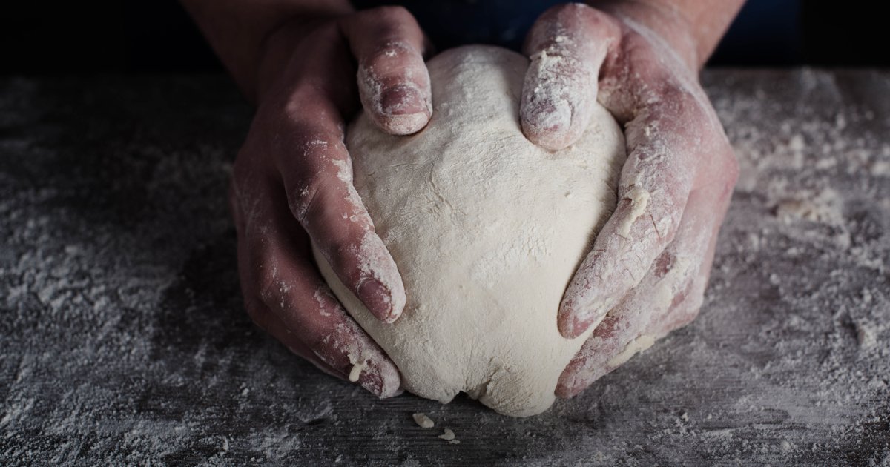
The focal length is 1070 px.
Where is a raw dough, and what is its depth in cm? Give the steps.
Location: (481, 233)
Edges: (479, 399), (484, 46)
Span in the image = √((484 − 479)² + (399 − 46)²) = 353 px
Physical span ≈ 17.0 cm
Distance = focal length × physical span ÷ span in the image = 1070 × 17.0 ÷ 353 = 51.5 cm
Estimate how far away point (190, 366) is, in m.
0.579
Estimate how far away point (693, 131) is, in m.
0.551
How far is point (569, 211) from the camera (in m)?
0.517
